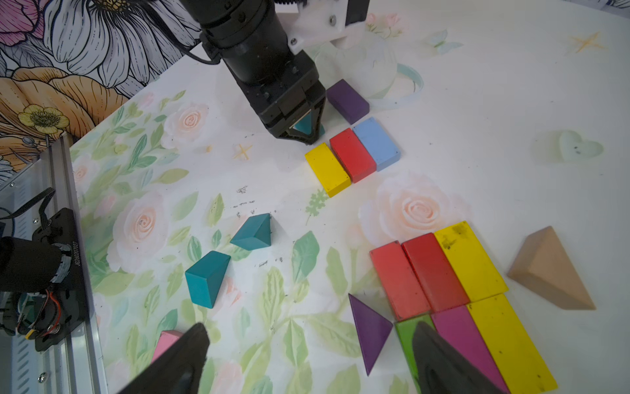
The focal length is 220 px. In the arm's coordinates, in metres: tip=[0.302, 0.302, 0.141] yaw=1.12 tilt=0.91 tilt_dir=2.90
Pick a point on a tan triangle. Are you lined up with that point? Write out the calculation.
Tan triangle: pixel (552, 272)
Where the gripper would land if lowered straight down: (346, 321)
Offset right in the picture ≈ 0.157 m
Offset up in the picture ≈ 0.032 m
Picture right, in the arm's axes = (cos(yaw), sin(yaw)) = (cos(1.12), sin(1.12)) = (0.436, 0.900)
Picture up, in the arm's axes = (-sin(yaw), cos(yaw)) = (-0.900, 0.436)
Move = offset right × picture right + offset up × picture up = 0.157 × (0.436, 0.900) + 0.032 × (-0.900, 0.436) = (0.040, 0.155) m
Goal = tip + move = (0.302, 0.302) + (0.040, 0.155) = (0.342, 0.457) m
Length of the move = √(0.040² + 0.155²) = 0.160 m
Lined up (within 0.02 m)? 0.160 ≥ 0.02, so no
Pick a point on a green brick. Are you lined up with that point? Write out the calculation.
Green brick: pixel (405, 330)
Where the gripper would land if lowered straight down: (346, 321)
Offset right in the picture ≈ 0.050 m
Offset up in the picture ≈ -0.006 m
Picture right, in the arm's axes = (cos(yaw), sin(yaw)) = (cos(1.12), sin(1.12)) = (0.436, 0.900)
Picture up, in the arm's axes = (-sin(yaw), cos(yaw)) = (-0.900, 0.436)
Move = offset right × picture right + offset up × picture up = 0.050 × (0.436, 0.900) + (-0.006) × (-0.900, 0.436) = (0.027, 0.042) m
Goal = tip + move = (0.302, 0.302) + (0.027, 0.042) = (0.329, 0.344) m
Length of the move = √(0.027² + 0.042²) = 0.050 m
Lined up (within 0.02 m)? 0.050 ≥ 0.02, so no
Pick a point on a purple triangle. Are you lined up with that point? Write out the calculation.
Purple triangle: pixel (370, 332)
Where the gripper would land if lowered straight down: (346, 321)
Offset right in the picture ≈ 0.022 m
Offset up in the picture ≈ -0.007 m
Picture right, in the arm's axes = (cos(yaw), sin(yaw)) = (cos(1.12), sin(1.12)) = (0.436, 0.900)
Picture up, in the arm's axes = (-sin(yaw), cos(yaw)) = (-0.900, 0.436)
Move = offset right × picture right + offset up × picture up = 0.022 × (0.436, 0.900) + (-0.007) × (-0.900, 0.436) = (0.016, 0.017) m
Goal = tip + move = (0.302, 0.302) + (0.016, 0.017) = (0.318, 0.319) m
Length of the move = √(0.016² + 0.017²) = 0.023 m
Lined up (within 0.02 m)? 0.023 ≥ 0.02, so no
